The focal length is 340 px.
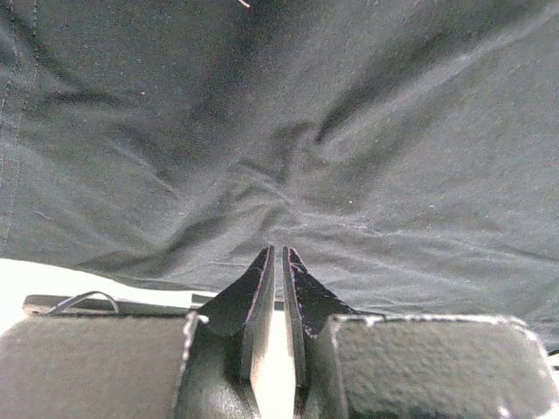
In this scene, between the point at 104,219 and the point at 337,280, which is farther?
the point at 337,280

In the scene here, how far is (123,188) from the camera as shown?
7.49 inches

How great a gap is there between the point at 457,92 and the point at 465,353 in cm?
15.0

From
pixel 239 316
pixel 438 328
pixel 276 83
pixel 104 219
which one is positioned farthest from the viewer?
pixel 104 219

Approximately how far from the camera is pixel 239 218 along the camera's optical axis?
212 millimetres

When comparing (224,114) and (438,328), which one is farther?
(224,114)

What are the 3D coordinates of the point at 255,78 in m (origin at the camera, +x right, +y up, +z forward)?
(-0.008, 0.057, 0.145)

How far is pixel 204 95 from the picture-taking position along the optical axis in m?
0.15

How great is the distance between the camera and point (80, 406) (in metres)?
0.03

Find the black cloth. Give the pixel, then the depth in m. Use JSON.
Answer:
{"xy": [289, 131], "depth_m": 0.166}

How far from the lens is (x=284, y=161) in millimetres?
178

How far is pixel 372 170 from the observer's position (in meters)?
0.18

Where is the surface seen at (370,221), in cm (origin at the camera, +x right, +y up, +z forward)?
(5.9, -0.4, 21.4)

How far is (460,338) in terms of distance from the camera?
0.03 meters

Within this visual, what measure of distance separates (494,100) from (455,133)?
21mm

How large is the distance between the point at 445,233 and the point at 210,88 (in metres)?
0.18

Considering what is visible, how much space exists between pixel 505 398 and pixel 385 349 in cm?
1.0

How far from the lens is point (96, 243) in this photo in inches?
9.17
